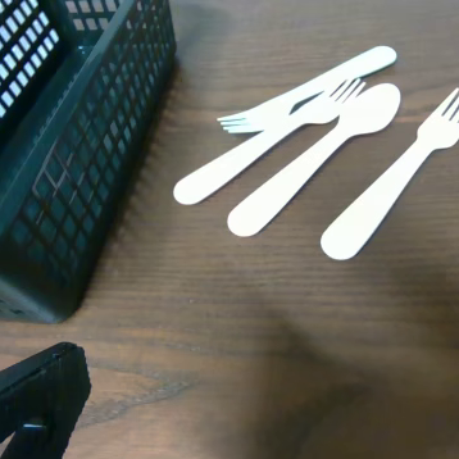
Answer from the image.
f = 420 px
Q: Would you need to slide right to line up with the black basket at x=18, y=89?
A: no
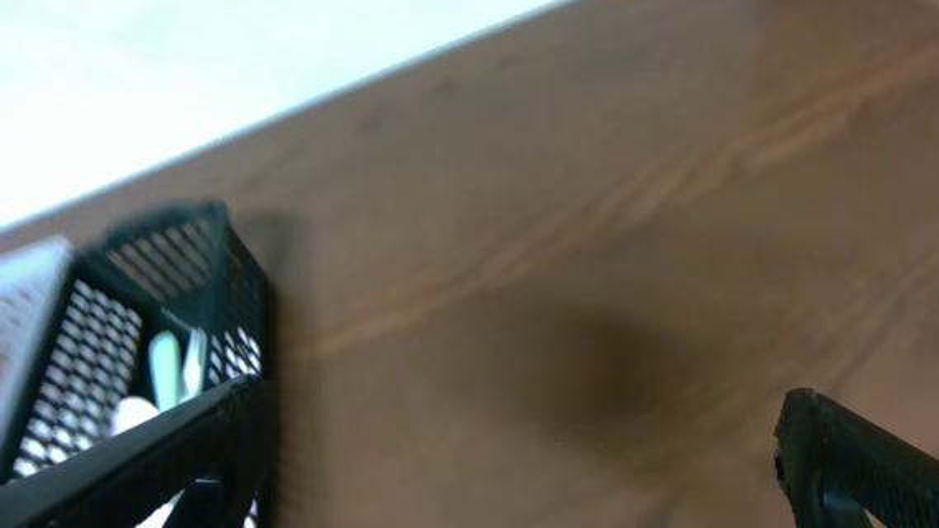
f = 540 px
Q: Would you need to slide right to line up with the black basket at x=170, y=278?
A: no
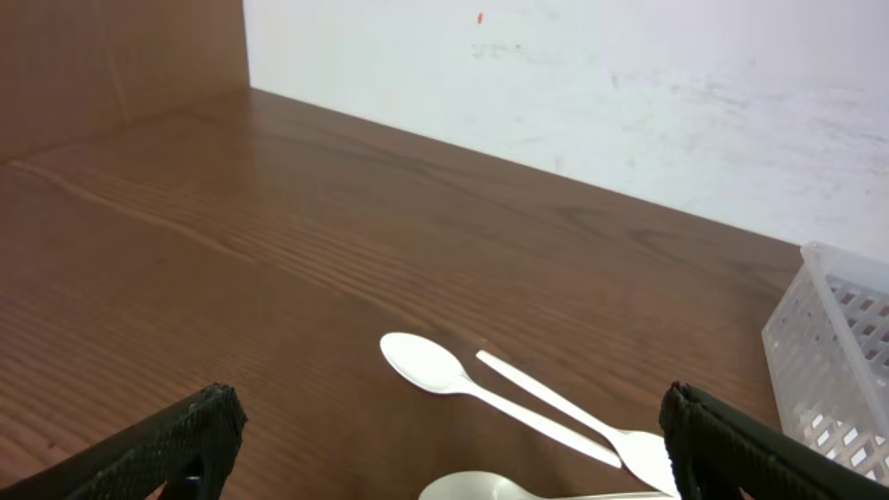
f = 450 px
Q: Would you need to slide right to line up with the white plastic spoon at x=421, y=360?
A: no
